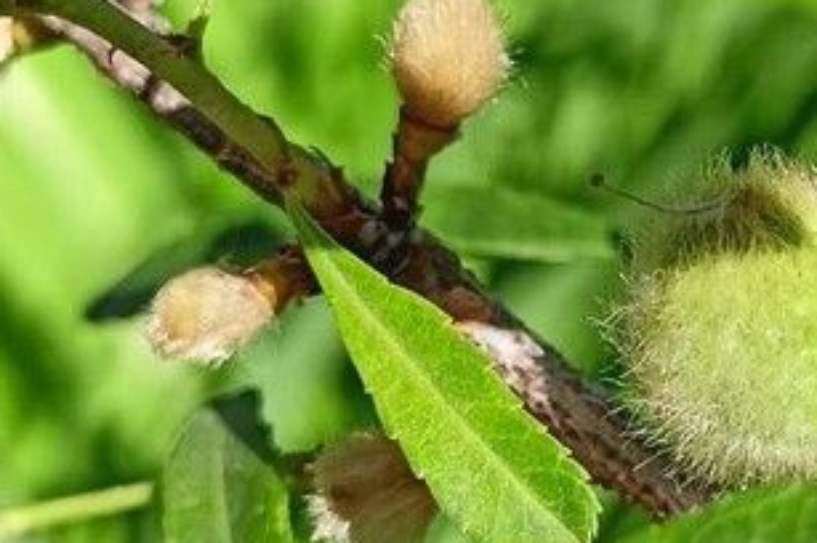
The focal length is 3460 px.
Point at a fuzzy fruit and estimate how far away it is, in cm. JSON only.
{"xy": [775, 328], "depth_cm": 15.7}
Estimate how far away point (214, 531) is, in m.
0.176
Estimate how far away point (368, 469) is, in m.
0.167
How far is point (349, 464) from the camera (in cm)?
16.8
